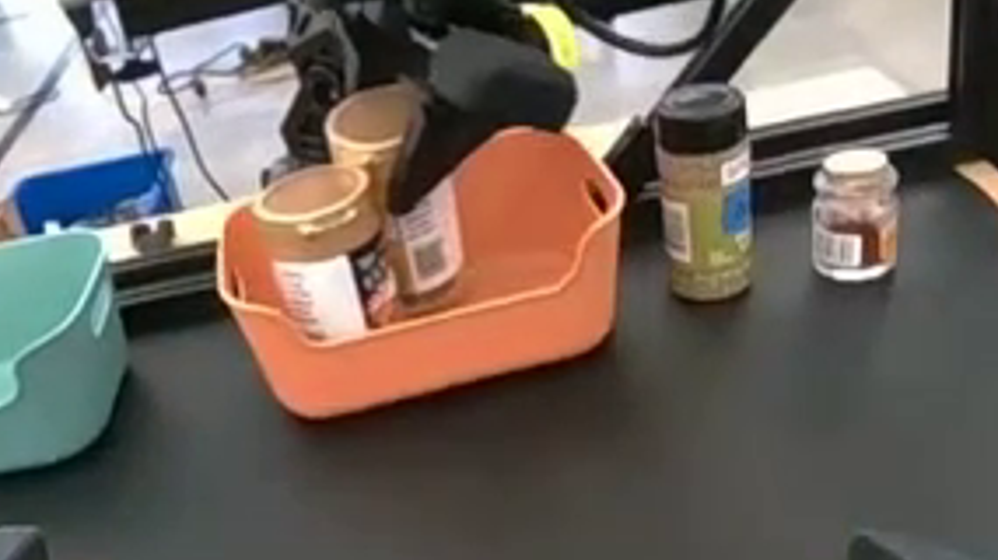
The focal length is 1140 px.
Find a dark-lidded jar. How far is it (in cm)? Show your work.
Pixel: (705, 187)
Edges: (695, 84), (718, 303)
Size in pixels = √((718 - 695)² + (303 - 84)²) = 220 px
Actual size ≈ 11.5 cm
Depth = focal length · actual size / size in pixels = 1140 · 11.5 / 220 = 59.6 cm
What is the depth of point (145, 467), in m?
0.60
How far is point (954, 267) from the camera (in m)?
0.58
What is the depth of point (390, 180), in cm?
55.2
